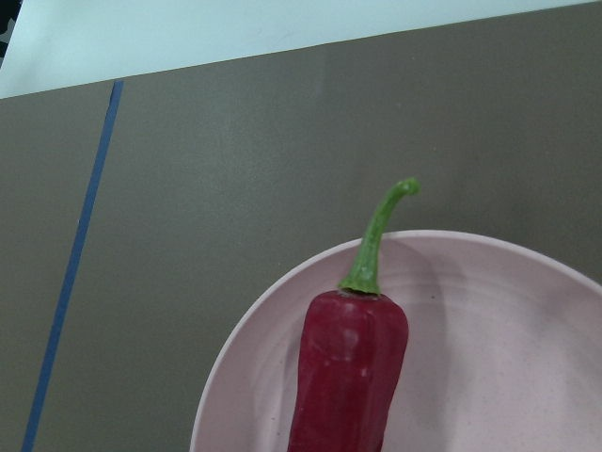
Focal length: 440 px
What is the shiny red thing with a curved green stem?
It is a red chili pepper.
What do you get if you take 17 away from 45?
Taking 17 away from 45 leaves 28.
Now determine: the chili at (x=351, y=376) or the spot at pixel (x=414, y=99), which is farther from the camera? Reply in plain English.
Comparing how far the chili at (x=351, y=376) and the spot at pixel (x=414, y=99) are from the camera, the farther is the spot at pixel (x=414, y=99).
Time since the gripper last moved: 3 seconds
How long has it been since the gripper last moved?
It has been 3 seconds since the gripper last moved.
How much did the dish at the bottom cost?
I can't tell the price of the dish from a photo.
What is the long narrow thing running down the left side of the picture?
A blue strip, like tape
